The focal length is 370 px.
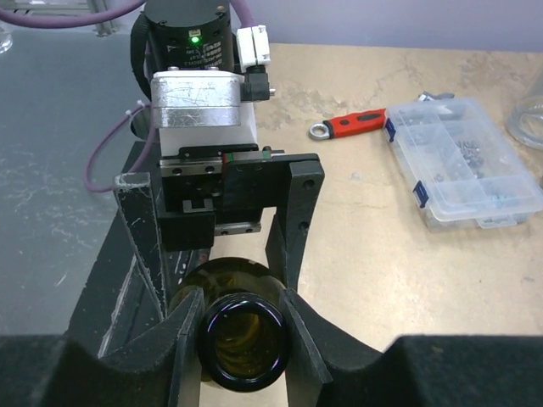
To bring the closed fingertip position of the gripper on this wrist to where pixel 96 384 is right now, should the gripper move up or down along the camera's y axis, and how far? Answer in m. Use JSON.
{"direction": "up", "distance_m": 0.020}

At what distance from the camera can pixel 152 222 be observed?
0.217m

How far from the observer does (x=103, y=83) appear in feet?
2.122

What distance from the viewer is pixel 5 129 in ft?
1.894

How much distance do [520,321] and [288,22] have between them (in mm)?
630

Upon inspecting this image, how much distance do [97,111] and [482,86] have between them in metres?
0.654

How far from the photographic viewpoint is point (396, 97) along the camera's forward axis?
62.8cm

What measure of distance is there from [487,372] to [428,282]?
435mm

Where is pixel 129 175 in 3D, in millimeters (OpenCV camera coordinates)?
(-81, -16, 204)

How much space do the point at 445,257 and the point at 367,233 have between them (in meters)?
0.093

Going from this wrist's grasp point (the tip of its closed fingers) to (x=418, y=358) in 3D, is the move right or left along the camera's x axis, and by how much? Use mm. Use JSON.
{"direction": "right", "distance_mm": 24}

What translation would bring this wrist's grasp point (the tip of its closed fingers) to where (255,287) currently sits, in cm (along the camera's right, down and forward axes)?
(0.4, -0.4, 0.3)

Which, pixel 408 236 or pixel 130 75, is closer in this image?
pixel 408 236

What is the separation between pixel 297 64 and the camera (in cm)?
69.3

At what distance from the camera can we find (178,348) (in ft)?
0.268

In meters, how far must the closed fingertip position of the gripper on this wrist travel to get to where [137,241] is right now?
0.103

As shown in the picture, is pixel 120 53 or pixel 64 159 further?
pixel 120 53

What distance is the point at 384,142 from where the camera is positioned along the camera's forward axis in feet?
1.861

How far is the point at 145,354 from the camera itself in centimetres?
7.5

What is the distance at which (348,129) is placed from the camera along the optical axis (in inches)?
22.20

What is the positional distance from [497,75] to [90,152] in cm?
69.8

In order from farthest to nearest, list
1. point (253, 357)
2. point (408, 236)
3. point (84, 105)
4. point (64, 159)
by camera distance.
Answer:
1. point (84, 105)
2. point (64, 159)
3. point (408, 236)
4. point (253, 357)

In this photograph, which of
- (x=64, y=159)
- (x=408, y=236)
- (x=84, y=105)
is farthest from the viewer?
(x=84, y=105)

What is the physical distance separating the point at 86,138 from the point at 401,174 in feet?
1.571

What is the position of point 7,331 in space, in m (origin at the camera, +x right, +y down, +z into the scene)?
(-0.289, 0.140, 0.380)

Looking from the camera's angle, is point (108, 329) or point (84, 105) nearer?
point (108, 329)

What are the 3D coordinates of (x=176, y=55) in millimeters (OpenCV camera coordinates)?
(-61, -96, 235)
